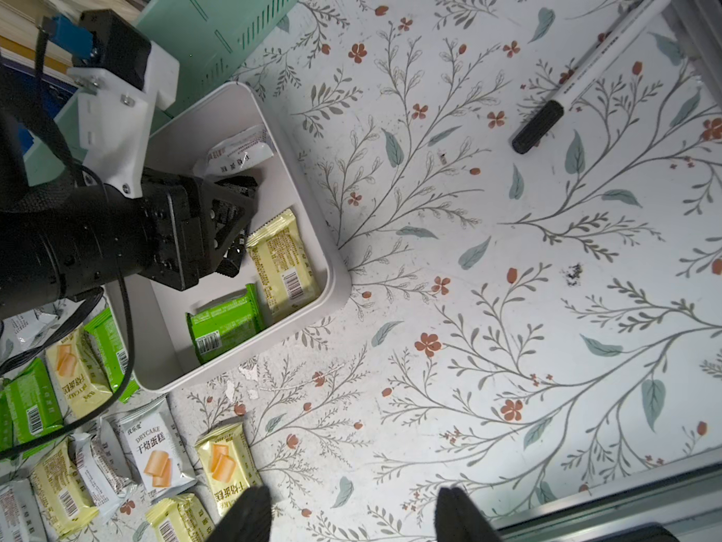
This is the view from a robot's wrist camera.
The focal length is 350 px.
> Turn the image a quarter turn anticlockwise: which of the white packet seen at (236, 154) or the yellow packet seen at (282, 265) is then nearer the left-hand edge?
the white packet
> Sweeping upward from the bottom border of the picture, would the white packet seen at (236, 154) be reached before the green packet seen at (223, 324)?
no
